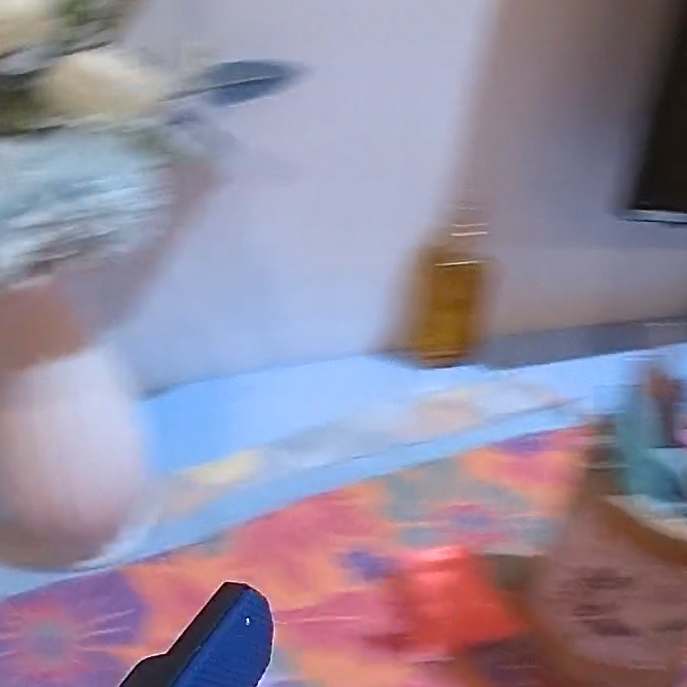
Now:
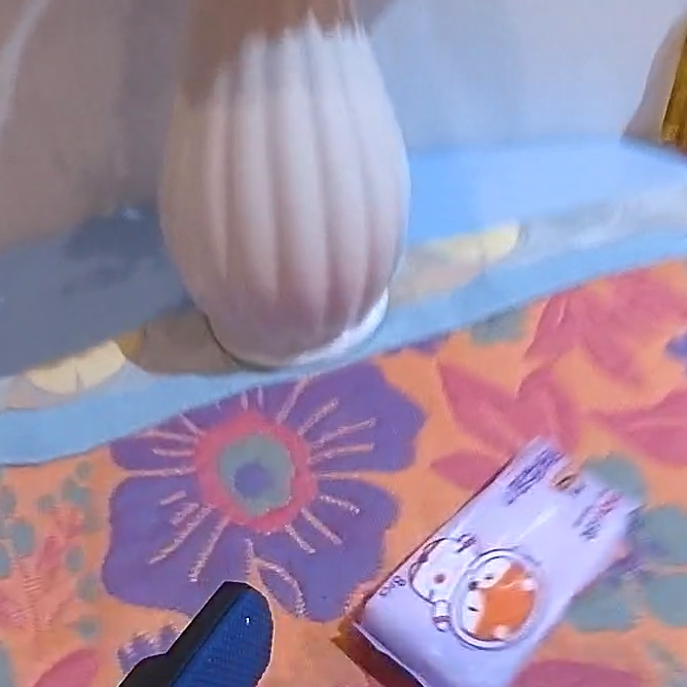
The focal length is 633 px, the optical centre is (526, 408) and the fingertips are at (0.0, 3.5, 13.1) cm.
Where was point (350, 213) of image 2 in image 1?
[100, 471]
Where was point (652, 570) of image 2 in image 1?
out of view
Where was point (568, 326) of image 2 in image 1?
[268, 542]
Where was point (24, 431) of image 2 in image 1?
out of view
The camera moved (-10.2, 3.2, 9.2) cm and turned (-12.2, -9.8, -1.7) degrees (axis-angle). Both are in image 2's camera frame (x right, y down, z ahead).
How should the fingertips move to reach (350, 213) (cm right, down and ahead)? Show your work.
In image 1: (100, 471)
Lens distortion: too large to triangulate
Depth ≈ 18.6 cm
Right of the camera ≈ -5.5 cm
Down from the camera ≈ -6.1 cm
From the fingertips = (right, down, depth) - fingertips = (-5.5, -6.1, 18.6) - (0.0, 3.5, 13.1) = (-5.5, -9.6, 5.5) cm
If I closed now, would that point be between the fingertips? no
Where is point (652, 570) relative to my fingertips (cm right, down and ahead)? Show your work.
In image 1: out of view, so can't triangulate
Depth ≈ 18.8 cm
Right of the camera ≈ 3.9 cm
Down from the camera ≈ 5.0 cm
From the fingertips = (right, down, depth) - fingertips = (3.9, 5.0, 18.8) - (0.0, 3.5, 13.1) = (3.9, 1.5, 5.7) cm
If I closed now, would that point be between the fingertips? no
